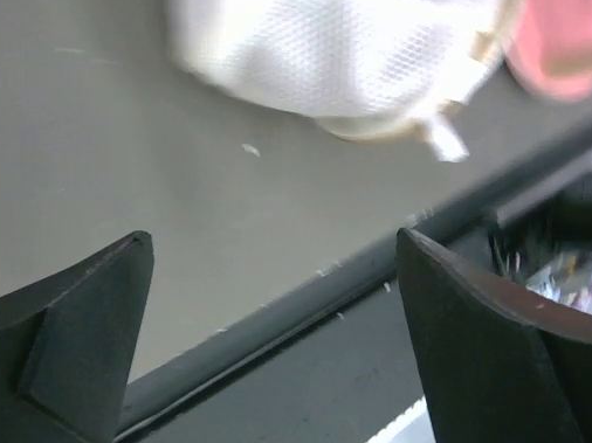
### how far the laundry bag near [358, 16] from gripper fingers
Report lengths in cm.
about 13.9 centimetres

